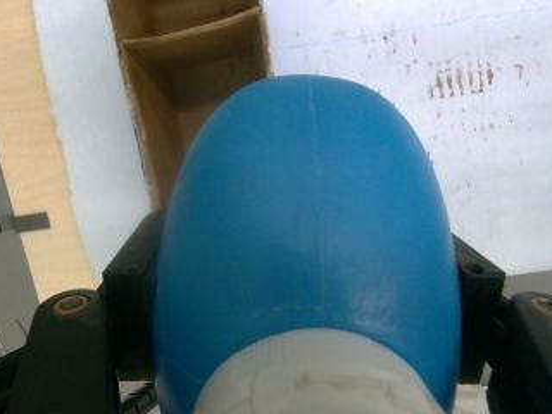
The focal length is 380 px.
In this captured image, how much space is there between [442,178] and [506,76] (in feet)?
0.426

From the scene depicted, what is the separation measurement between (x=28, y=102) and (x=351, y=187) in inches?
18.61

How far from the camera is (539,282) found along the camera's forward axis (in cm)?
51.1

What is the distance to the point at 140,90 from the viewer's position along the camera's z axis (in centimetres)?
27.3

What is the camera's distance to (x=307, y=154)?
0.074 m

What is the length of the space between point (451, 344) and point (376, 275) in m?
0.022

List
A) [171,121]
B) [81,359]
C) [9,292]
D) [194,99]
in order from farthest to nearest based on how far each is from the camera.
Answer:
[9,292], [194,99], [171,121], [81,359]

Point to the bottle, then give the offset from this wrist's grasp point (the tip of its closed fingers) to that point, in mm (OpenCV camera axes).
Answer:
(306,214), offset (4, -6, -46)

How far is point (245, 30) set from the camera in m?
0.282

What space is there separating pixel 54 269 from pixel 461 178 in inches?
20.21

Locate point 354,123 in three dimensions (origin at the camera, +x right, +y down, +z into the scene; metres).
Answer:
(0.016, -0.017, 0.079)

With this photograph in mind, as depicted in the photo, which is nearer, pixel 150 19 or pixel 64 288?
pixel 150 19

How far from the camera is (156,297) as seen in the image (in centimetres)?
7.4

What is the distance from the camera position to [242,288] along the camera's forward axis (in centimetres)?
6.5

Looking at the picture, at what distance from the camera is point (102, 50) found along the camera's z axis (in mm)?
404

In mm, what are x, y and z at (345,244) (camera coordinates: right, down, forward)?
(12, 7, 67)

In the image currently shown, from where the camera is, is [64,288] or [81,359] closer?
[81,359]

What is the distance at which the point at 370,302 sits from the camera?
0.064m
